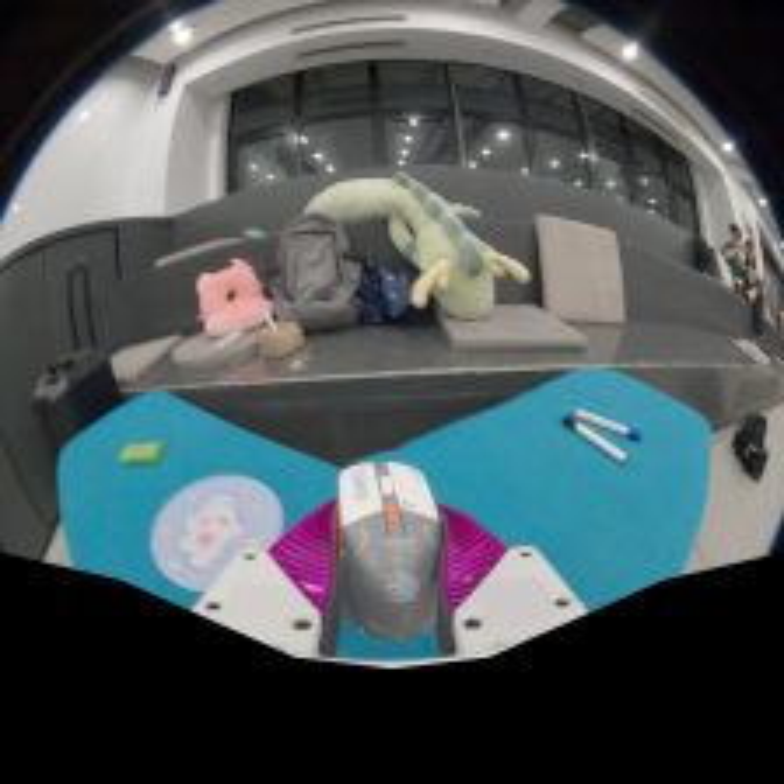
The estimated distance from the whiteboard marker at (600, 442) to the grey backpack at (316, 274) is 98.7 cm.
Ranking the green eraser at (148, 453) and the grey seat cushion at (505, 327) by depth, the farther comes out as the grey seat cushion.
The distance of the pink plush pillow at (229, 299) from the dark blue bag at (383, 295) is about 65.4 cm.
